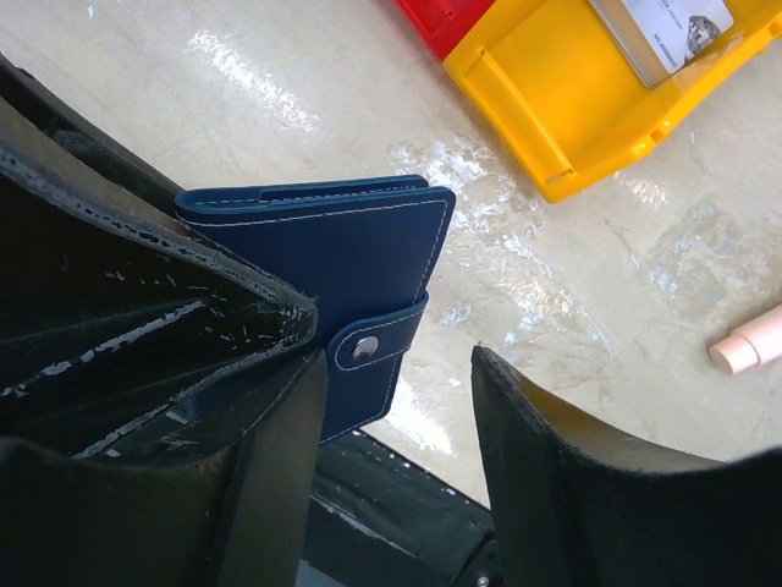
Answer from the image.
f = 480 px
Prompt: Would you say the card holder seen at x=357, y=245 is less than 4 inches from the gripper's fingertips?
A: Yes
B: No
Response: A

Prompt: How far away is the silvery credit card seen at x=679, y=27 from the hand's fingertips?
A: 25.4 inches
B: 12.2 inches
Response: B

